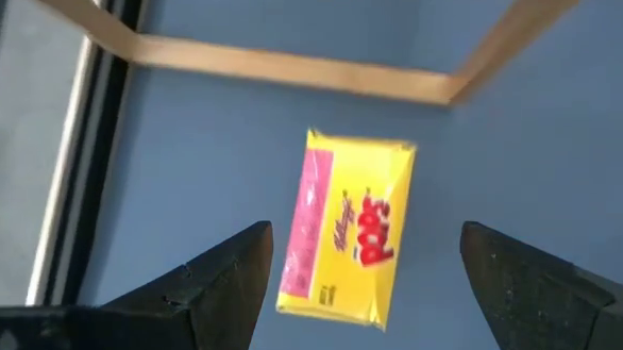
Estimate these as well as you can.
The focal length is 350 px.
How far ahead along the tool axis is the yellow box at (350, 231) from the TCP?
1.2 centimeters
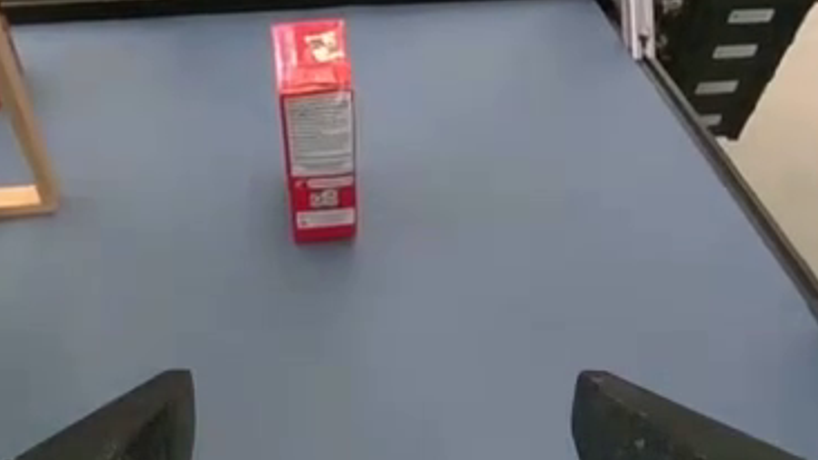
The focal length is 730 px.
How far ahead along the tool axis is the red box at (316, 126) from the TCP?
30.5 centimeters
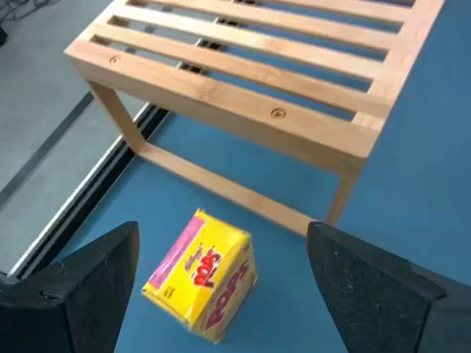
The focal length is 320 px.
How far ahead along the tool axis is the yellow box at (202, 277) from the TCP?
6.7 centimeters
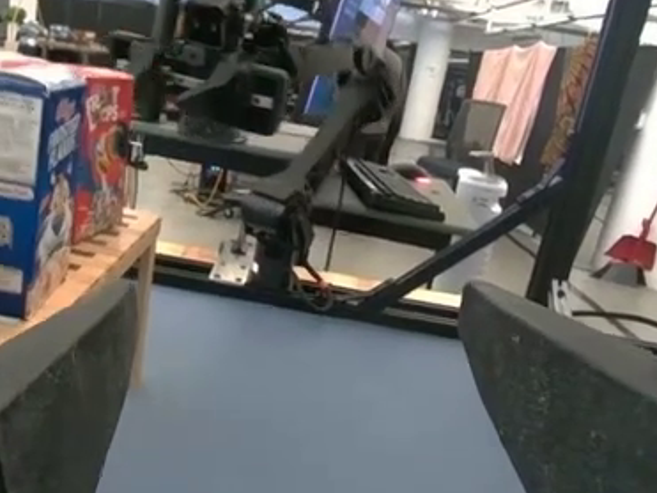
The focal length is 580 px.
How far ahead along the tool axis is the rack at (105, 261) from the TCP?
25.9 centimeters
